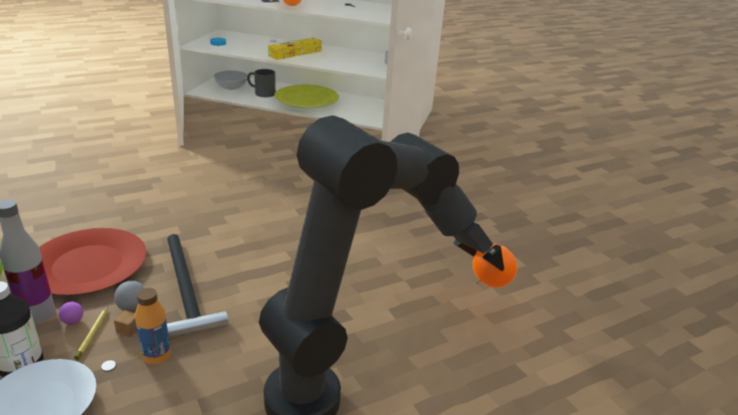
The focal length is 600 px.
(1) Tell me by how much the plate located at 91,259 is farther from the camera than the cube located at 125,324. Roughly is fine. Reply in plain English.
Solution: I'd say 19 cm.
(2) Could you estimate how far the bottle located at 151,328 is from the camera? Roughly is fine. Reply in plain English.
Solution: Depth: 97 cm.
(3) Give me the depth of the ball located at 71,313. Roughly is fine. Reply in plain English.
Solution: 106 cm.
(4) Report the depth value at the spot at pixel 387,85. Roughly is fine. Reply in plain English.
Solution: It's roughly 140 cm from the lens.
